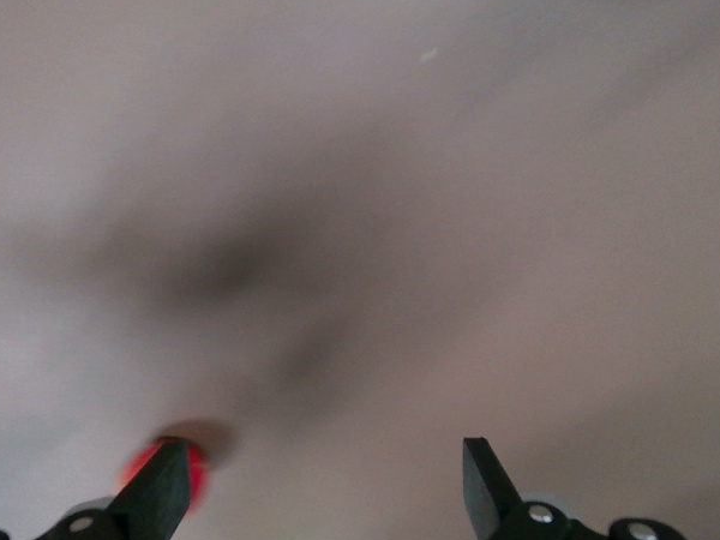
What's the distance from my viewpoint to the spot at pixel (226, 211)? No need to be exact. 0.35 metres
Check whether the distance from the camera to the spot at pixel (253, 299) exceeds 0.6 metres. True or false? false
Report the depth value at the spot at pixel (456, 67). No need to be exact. 0.31 metres
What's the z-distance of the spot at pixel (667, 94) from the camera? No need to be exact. 0.31 metres
